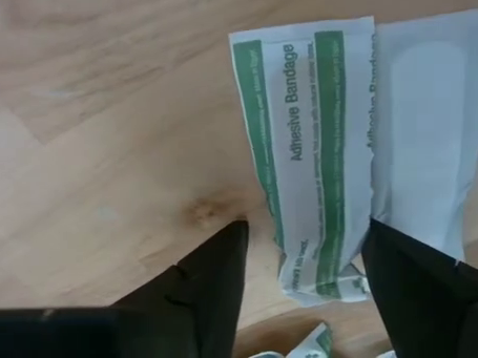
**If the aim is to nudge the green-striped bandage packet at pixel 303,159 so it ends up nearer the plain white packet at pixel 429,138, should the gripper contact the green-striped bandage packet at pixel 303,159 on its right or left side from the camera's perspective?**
Left.

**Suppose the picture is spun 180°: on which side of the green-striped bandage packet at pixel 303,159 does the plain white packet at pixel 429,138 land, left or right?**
Left.

